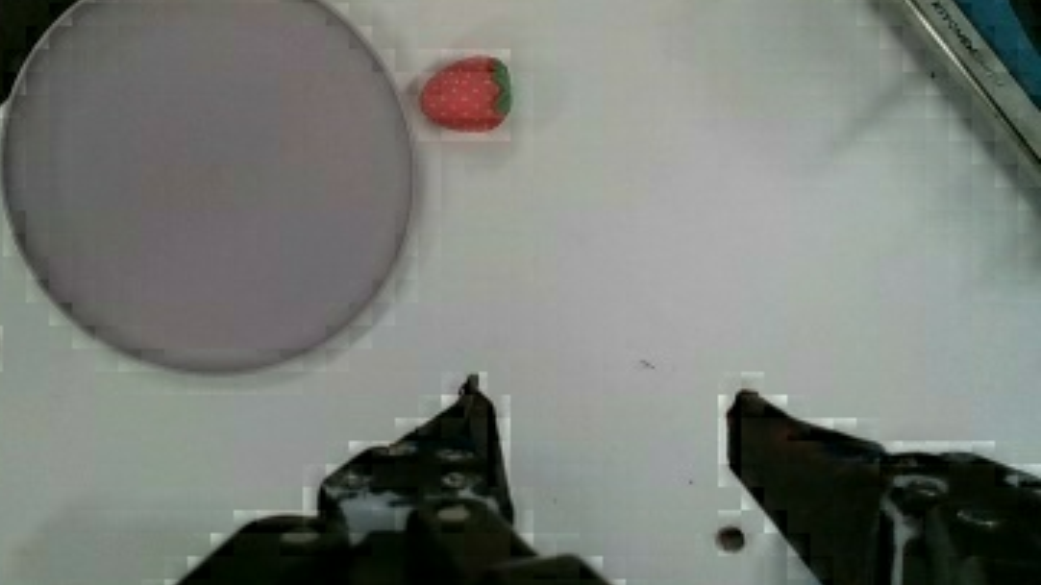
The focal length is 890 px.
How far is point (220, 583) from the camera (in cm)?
9.5
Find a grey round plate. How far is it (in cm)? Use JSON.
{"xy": [206, 162], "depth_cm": 51.0}
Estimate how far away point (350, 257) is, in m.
0.51
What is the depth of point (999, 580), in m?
0.09
